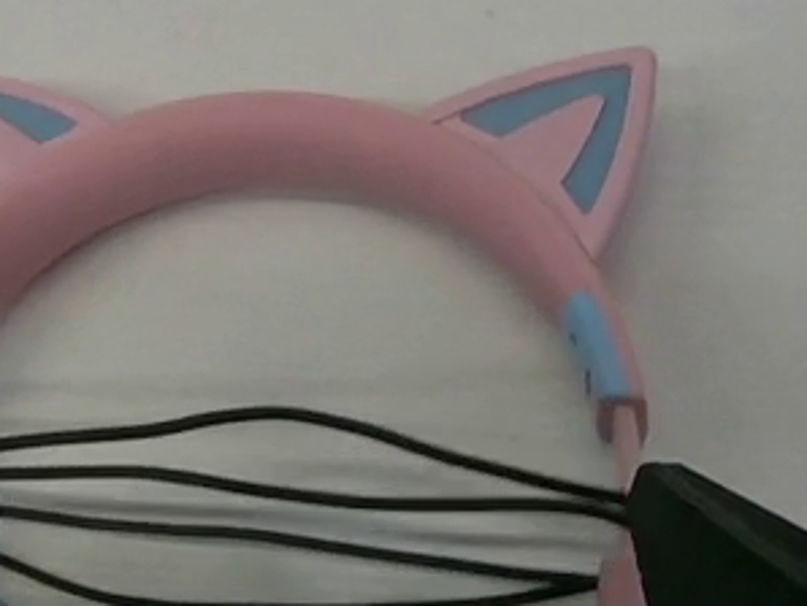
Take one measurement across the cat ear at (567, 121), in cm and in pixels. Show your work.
Real span ≈ 3.7 cm
Edges: (523, 174), (630, 48)
Span in the image = √((630 − 523)² + (174 − 48)²) = 165 px
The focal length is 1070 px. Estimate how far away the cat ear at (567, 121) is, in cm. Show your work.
Depth = focal length × real span ÷ span in the image = 1070 × 3.7 ÷ 165 = 24.0 cm
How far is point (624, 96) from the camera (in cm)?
22.5
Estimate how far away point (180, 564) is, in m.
0.235
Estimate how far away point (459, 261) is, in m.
0.243
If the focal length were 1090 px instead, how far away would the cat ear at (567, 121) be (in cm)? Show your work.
Depth = focal length × real span ÷ span in the image = 1090 × 3.7 ÷ 165 = 24.4 cm
